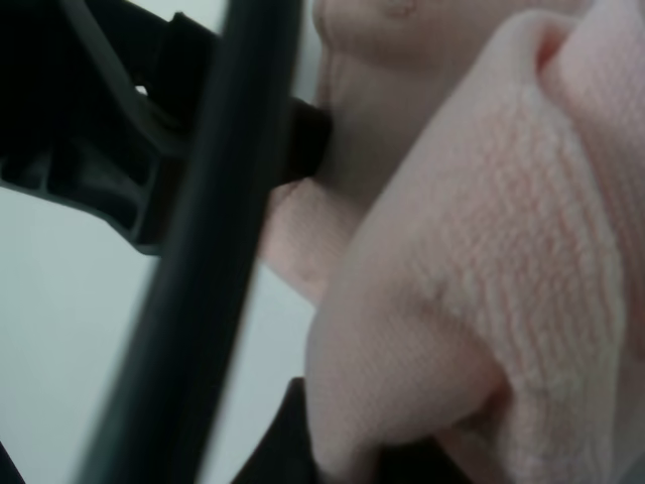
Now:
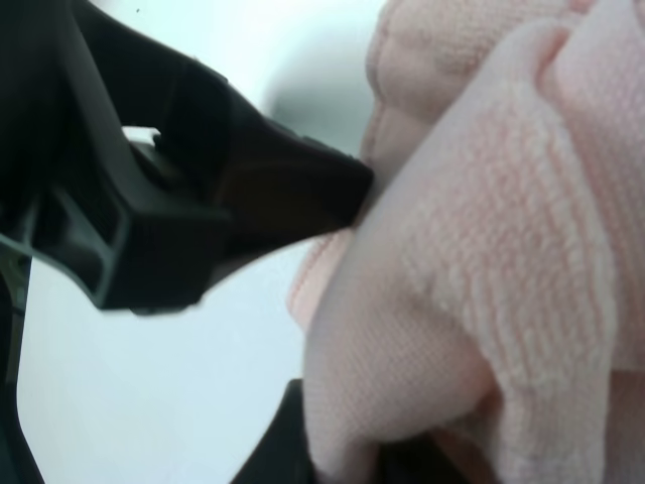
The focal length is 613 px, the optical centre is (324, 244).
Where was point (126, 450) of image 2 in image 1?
[77, 394]
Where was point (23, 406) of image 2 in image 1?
out of view
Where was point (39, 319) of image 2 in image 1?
out of view
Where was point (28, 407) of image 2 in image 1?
out of view
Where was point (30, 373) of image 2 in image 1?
out of view
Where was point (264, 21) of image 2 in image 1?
out of view
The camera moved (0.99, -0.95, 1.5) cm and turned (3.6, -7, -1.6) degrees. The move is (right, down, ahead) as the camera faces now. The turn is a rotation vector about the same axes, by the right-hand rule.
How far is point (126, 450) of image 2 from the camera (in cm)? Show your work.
Same point in image 1: (77, 394)
Lens distortion: small
With the camera's turn undone = (77, 394) rotated by (-3.6, 7, 1.6) degrees = (153, 423)
Shift in x = 153 - 126 = 27 px
Pixels from centre = 153 - 324 = -171 px
Depth = (focal length * move right - pixels from centre * move ahead) / shift = (613 * 0.99 - (-171) * 1.5) / 27 = (606.87 - (-256.5)) / 27 = 863.37 / 27 = 32.0 cm
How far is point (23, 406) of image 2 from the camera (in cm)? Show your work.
Same point in image 1: out of view, so can't triangulate
Depth by eye: about 44.2 cm
